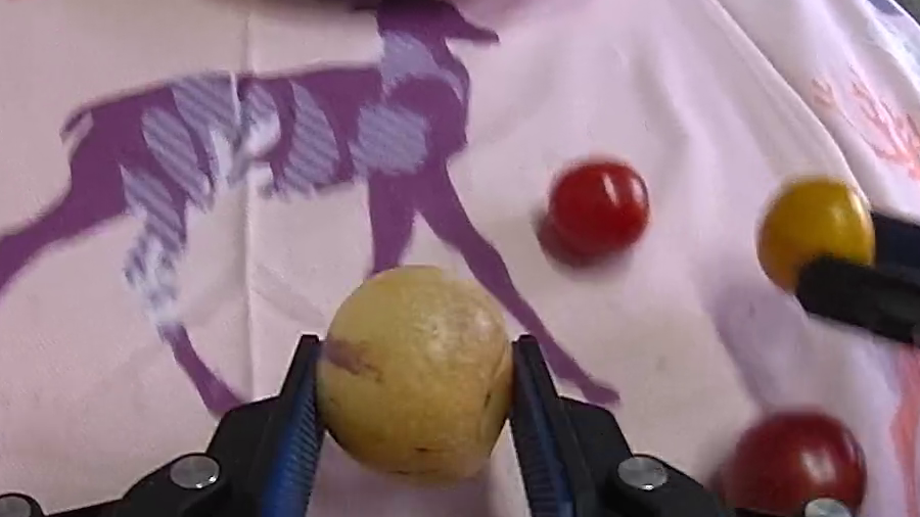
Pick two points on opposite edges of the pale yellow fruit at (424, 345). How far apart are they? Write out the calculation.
Real size ≈ 3.6 cm
Opposite edges: (389, 475), (445, 270)
Apparent size = √((445 - 389)² + (475 - 270)²) = 213 px
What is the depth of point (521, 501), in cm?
13.5
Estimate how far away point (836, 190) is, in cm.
14.5
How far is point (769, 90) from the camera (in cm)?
26.3
